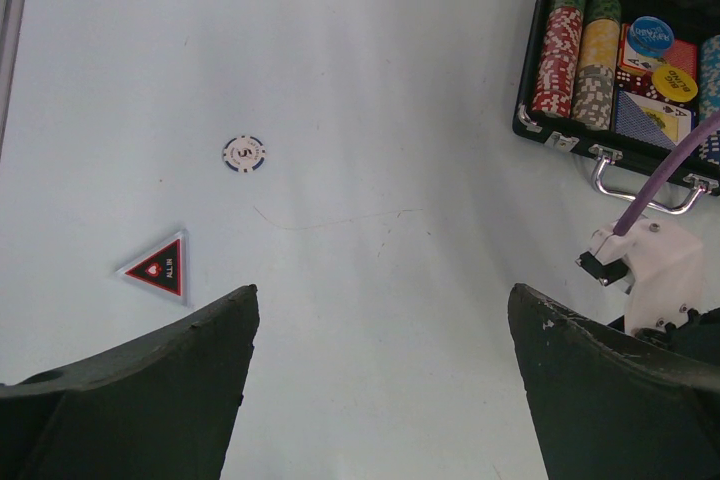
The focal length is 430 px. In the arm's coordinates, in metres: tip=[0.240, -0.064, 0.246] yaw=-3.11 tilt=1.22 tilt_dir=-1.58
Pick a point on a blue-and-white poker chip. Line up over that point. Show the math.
Blue-and-white poker chip: at (243, 149)
Going straight down, the gripper lands at: (358, 355)
Error right in the picture ≈ -0.118 m
Error up in the picture ≈ 0.197 m
Picture right, in the arm's axes = (cos(yaw), sin(yaw)) = (cos(-3.11), sin(-3.11)) = (-1.000, -0.032)
Picture up, in the arm's axes = (-sin(yaw), cos(yaw)) = (0.032, -1.000)
Move = error right · picture right + error up · picture up = -0.118 · (-1.000, -0.032) + 0.197 · (0.032, -1.000) = (0.124, -0.193) m
Target = tip + move = (0.240, -0.064) + (0.124, -0.193) = (0.364, -0.257) m
Distance to move = √(0.124² + (-0.193)²) = 0.229 m
Already lined up (within 0.02 m)? 0.229 ≥ 0.02, so no
